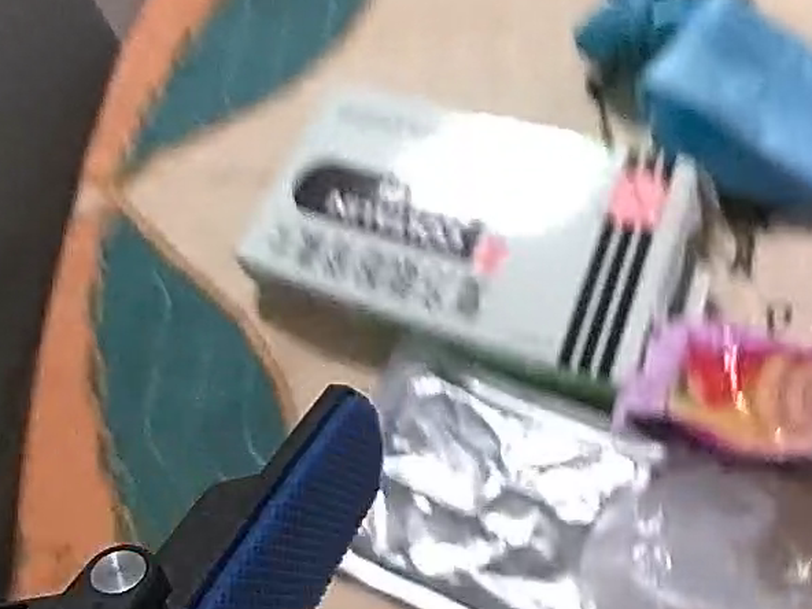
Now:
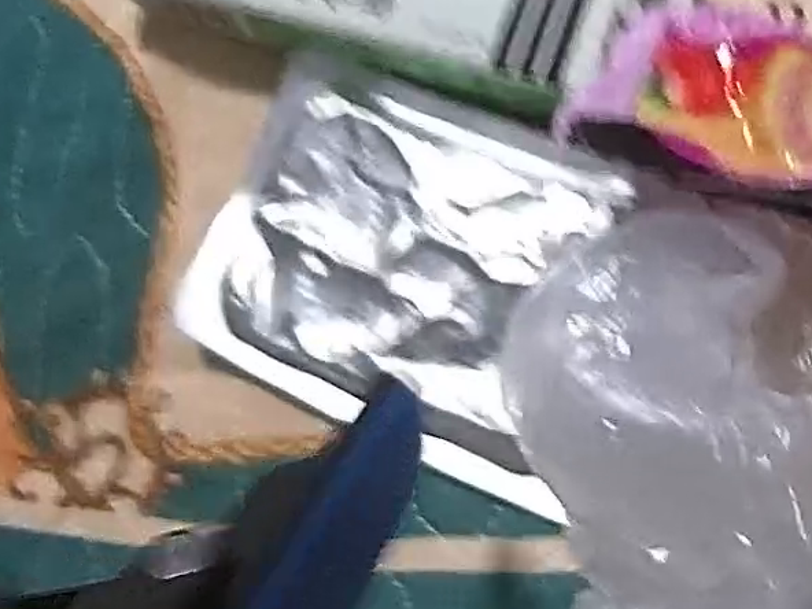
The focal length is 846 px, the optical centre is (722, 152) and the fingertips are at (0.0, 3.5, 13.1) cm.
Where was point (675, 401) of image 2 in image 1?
[702, 596]
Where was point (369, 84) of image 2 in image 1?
[462, 370]
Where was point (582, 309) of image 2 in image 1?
[640, 540]
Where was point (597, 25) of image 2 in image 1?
[636, 332]
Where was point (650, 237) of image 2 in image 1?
[681, 490]
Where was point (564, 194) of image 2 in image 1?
[615, 457]
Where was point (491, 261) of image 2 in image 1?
[561, 505]
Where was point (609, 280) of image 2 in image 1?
[657, 520]
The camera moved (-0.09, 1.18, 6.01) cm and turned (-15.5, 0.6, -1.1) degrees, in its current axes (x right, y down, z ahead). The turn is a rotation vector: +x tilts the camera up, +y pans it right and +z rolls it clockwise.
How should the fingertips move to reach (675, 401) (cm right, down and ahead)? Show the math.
In image 1: (702, 596)
Lens distortion: too large to triangulate
Depth by eye ~ 10.8 cm
Right of the camera = (x - centre x) * depth / focal length = (675 - 722) * 10.8 / 846 = -0.6 cm
Down from the camera = (y - centre y) * depth / focal length = (401 - 152) * 10.8 / 846 = 3.2 cm
From the fingertips = (right, down, depth) - fingertips = (-0.6, 3.2, 10.8) - (0.0, 3.5, 13.1) = (-0.6, -0.3, -2.3) cm
Between the fingers? yes
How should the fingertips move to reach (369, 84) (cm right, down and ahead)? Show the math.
In image 1: (462, 370)
Lens distortion: large, but it mostly cancels out here
Without the rotation = (462, 370) rotated by (15.5, -0.6, 1.1) degrees = (459, 132)
Disparity in x = 459 - 369 = 90 px
Pixels from centre = 459 - 722 = -263 px
Depth = (focal length * move right - pixels from centre * move ahead) / disparity = (846 * (-0.09) - (-263) * 6.01) / 90 = (-76.14 - (-1580.63)) / 90 = 1504.49 / 90 = 16.7 cm
Right of the camera ~ -7.4 cm
Down from the camera ~ -1.4 cm
From the fingertips = (right, down, depth) - fingertips = (-7.4, -1.4, 16.7) - (0.0, 3.5, 13.1) = (-7.4, -4.9, 3.6) cm
Between the fingers? no
